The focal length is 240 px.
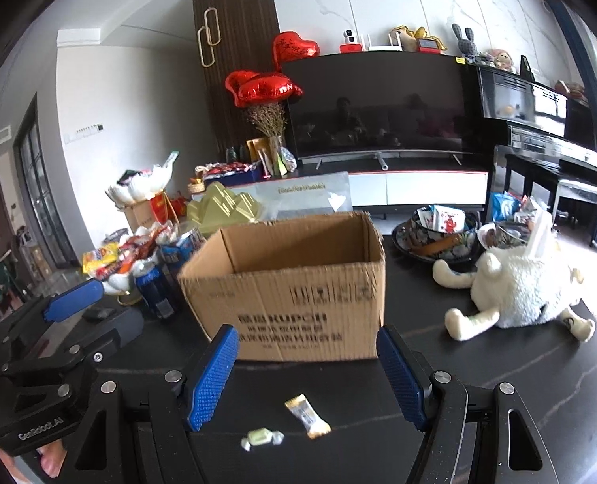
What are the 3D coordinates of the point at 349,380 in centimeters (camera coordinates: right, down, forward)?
(6.3, 17.4, 26.6)

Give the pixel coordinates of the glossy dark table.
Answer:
[515, 361]

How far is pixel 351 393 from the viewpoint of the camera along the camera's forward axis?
249 millimetres

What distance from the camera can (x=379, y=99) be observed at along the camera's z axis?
4.319 feet

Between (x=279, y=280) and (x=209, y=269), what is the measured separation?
0.498 ft

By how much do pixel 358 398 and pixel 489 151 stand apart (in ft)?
5.176

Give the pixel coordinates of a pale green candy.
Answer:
[260,437]

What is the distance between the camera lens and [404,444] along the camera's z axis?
6.81 inches

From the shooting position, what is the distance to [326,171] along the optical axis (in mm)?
1424

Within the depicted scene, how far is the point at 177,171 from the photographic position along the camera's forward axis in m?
2.787

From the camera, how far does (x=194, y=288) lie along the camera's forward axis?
0.848ft

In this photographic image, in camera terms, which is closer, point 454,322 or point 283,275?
point 283,275

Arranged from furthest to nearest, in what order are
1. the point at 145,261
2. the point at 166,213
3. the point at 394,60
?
1. the point at 166,213
2. the point at 394,60
3. the point at 145,261

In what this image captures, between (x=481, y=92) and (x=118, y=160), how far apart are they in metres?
3.083

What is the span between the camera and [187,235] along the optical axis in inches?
16.93

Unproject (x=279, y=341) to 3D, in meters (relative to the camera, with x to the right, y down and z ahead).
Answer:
(-0.024, 0.122, 0.282)

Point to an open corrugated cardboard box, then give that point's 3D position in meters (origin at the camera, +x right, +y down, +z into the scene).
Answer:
[291, 294], at (-0.007, 0.052, 0.242)

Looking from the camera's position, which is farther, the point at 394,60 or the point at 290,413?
the point at 394,60

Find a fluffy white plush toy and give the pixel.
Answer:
(521,290)

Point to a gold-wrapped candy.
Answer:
[307, 416]

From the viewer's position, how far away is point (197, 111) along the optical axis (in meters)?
3.074

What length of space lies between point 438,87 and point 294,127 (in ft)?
3.364
